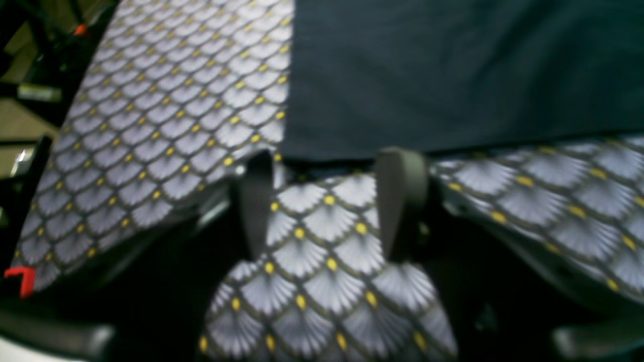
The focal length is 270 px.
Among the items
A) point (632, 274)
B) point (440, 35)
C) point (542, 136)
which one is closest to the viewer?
point (632, 274)

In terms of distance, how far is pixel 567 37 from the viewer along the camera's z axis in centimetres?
20.3

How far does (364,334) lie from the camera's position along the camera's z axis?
0.146 metres

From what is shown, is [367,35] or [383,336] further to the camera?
[367,35]

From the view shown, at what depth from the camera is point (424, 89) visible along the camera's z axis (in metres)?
0.206

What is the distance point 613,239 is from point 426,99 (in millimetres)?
135

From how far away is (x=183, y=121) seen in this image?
0.242 metres

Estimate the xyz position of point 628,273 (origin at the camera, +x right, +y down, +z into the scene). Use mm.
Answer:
(152, 46, 135)

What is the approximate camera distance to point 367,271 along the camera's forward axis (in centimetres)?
15.9

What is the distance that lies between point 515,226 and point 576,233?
3.0cm

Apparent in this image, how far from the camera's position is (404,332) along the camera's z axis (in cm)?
14.2

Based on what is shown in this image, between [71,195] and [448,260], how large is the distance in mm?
297

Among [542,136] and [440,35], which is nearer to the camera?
[542,136]

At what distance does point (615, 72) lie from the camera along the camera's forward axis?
185 mm

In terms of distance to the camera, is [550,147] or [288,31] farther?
[288,31]

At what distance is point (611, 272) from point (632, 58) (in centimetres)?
16.0

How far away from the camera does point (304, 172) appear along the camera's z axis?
0.196m

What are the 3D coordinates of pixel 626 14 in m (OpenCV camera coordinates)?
(0.232, -0.132, 0.205)

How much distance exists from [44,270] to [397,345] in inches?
10.23

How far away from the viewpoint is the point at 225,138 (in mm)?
224

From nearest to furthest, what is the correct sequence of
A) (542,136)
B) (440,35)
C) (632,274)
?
(632,274), (542,136), (440,35)

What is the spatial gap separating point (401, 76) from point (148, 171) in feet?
0.719

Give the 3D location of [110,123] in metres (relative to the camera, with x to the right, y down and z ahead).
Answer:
(-0.209, -0.058, 0.261)
